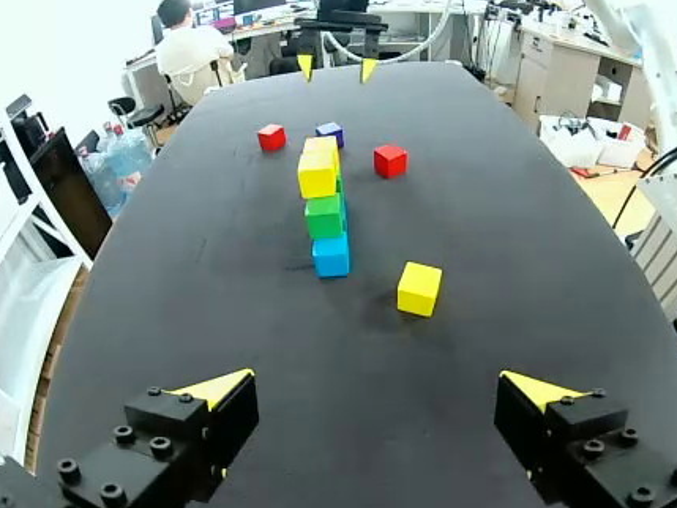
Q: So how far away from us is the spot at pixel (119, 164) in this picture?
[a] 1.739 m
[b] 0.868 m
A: [a]
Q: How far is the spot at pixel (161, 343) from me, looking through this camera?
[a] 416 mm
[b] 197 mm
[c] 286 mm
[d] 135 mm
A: [c]
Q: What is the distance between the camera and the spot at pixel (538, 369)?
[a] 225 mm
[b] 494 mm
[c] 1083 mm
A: [a]
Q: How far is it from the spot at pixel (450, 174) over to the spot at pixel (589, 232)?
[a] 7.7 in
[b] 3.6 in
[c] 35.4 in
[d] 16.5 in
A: [a]
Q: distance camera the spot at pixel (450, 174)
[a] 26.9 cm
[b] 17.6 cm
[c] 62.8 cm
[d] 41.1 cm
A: [d]
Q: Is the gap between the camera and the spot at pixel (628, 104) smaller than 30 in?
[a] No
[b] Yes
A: [a]
